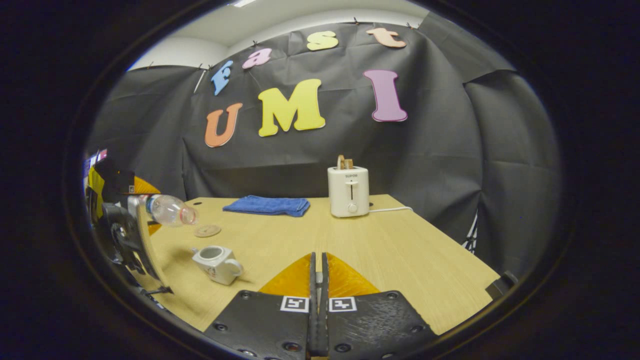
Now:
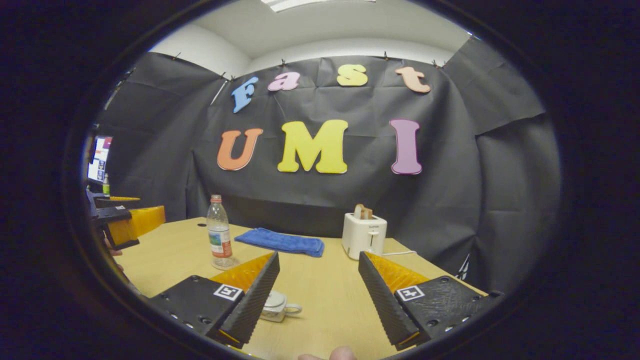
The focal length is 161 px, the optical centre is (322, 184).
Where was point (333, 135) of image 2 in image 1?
[307, 93]
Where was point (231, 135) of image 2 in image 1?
[215, 115]
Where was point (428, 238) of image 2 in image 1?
[426, 193]
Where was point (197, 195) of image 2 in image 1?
[194, 177]
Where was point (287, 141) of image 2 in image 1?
[264, 108]
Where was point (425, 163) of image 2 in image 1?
[410, 110]
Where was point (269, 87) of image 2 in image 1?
[243, 66]
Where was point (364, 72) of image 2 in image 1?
[334, 36]
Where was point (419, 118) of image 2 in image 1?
[397, 69]
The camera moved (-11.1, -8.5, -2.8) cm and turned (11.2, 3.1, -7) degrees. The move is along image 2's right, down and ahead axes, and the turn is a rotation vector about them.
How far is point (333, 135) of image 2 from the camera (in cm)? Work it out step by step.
In image 1: (307, 93)
Lens distortion: too large to triangulate
Estimated depth ~ 76.8 cm
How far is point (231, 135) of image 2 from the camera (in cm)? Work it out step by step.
In image 1: (215, 115)
Lens distortion: too large to triangulate
Estimated depth ~ 89.3 cm
